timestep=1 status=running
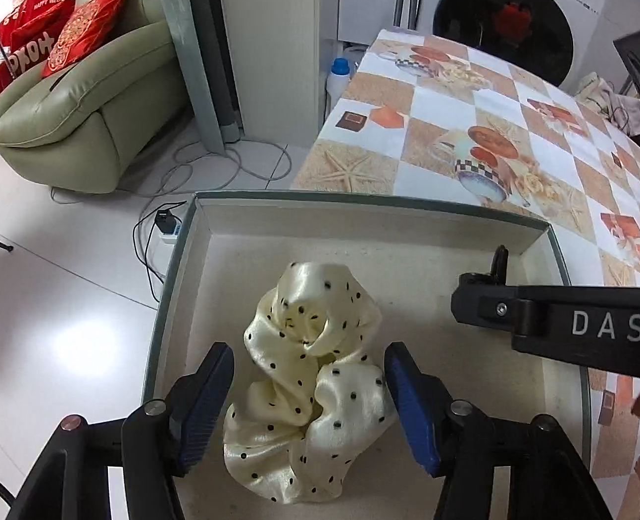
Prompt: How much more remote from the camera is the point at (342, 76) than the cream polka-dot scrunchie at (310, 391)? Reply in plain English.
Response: Approximately 76.5 cm.

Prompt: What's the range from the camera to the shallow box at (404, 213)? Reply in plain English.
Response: The camera is 15.5 cm from the shallow box at (404, 213).

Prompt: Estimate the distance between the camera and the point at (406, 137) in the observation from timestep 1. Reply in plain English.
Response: It's about 22.5 cm away.

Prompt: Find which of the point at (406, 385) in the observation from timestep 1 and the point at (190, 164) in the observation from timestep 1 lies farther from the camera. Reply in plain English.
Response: The point at (190, 164) in the observation from timestep 1, by depth.

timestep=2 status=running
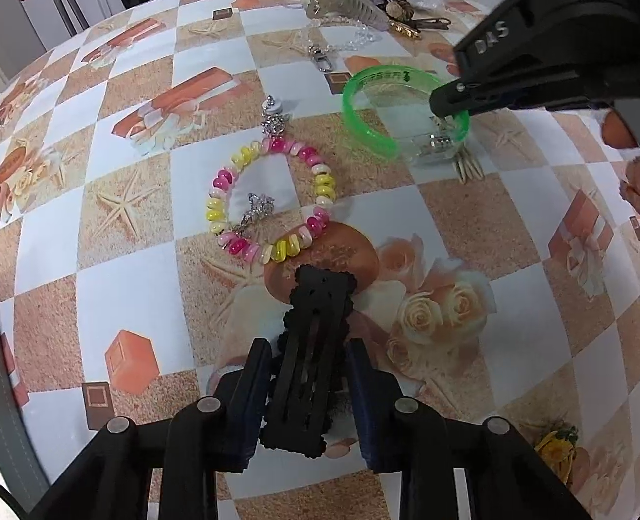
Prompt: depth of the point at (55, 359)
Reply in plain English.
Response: Estimated at 11.3 cm.

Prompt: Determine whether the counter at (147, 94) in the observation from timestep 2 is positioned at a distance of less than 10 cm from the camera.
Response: no

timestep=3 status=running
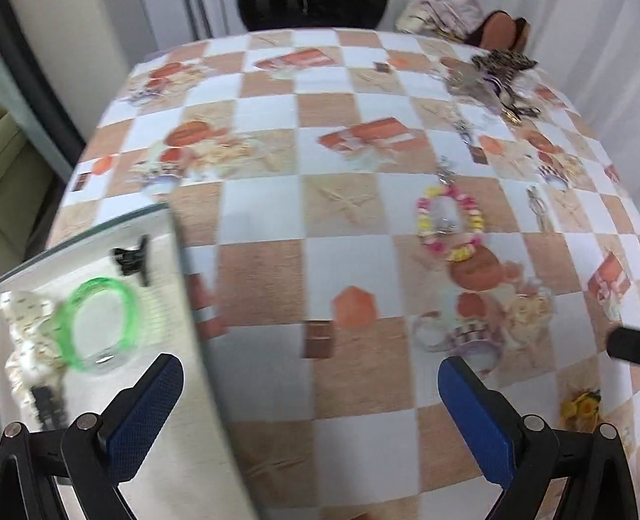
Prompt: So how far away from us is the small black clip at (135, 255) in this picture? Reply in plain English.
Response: It's roughly 19.7 cm from the lens.

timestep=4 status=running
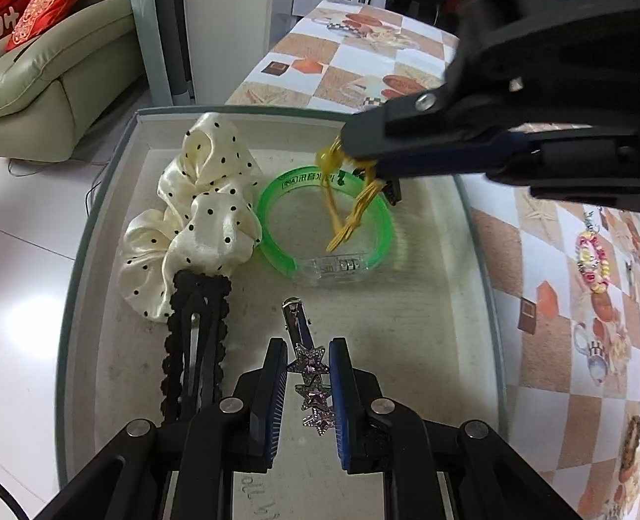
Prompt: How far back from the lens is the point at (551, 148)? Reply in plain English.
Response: 7.9 cm or so.

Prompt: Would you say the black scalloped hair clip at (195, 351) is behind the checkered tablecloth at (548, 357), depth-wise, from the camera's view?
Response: no

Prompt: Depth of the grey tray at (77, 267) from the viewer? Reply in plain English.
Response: Depth: 11.1 cm.

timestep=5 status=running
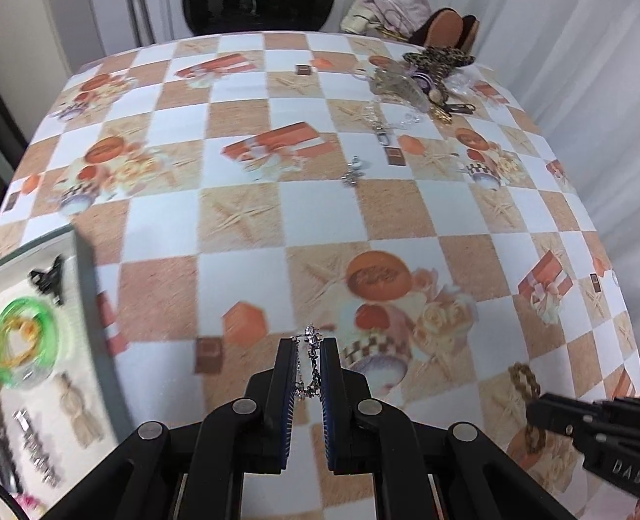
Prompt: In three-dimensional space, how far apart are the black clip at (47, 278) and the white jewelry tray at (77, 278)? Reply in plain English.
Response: approx 4.9 cm

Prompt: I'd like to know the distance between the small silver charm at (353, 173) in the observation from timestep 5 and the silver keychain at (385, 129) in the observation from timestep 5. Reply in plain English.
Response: It comes to 8.5 cm.

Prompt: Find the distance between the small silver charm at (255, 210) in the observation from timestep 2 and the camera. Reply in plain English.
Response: About 14.7 cm from the camera.

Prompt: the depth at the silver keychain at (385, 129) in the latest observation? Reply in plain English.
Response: Approximately 30.7 cm.

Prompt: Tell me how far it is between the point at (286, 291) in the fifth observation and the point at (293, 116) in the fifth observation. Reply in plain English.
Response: 19.2 cm or so.

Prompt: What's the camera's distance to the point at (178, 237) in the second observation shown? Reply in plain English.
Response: Estimated at 14.2 cm.

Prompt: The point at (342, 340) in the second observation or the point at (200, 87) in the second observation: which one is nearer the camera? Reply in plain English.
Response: The nearer one is the point at (342, 340) in the second observation.

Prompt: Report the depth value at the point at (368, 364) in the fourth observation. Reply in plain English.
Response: I'd say 14.8 cm.

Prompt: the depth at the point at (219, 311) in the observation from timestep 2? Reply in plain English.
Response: That's 13.0 cm.

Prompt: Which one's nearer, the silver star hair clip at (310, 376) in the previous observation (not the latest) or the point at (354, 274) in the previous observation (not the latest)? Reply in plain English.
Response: The silver star hair clip at (310, 376) in the previous observation (not the latest).

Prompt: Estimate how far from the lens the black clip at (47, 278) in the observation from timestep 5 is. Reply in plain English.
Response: Roughly 16.6 cm from the viewpoint.

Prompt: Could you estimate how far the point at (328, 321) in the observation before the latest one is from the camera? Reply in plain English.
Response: Maybe 15.4 cm.

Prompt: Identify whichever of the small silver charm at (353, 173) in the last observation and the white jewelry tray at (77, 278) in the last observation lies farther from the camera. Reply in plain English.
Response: It would be the small silver charm.

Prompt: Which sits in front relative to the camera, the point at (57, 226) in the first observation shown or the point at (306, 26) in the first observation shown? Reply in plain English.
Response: The nearer one is the point at (306, 26) in the first observation shown.

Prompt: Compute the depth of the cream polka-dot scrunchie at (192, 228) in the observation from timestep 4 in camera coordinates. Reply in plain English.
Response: Depth: 12.2 cm.

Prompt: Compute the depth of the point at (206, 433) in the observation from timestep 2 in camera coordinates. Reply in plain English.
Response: I'd say 6.4 cm.

